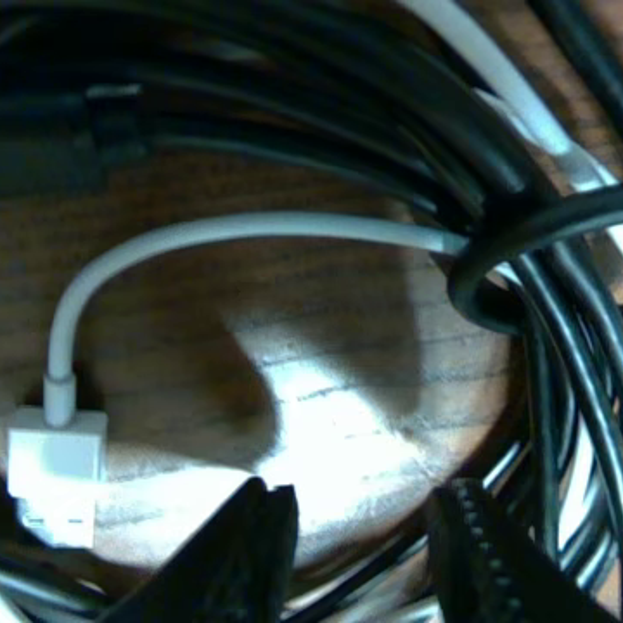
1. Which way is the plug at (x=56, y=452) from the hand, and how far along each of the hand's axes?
Left: 47 mm; up: 14 mm; back: 2 mm
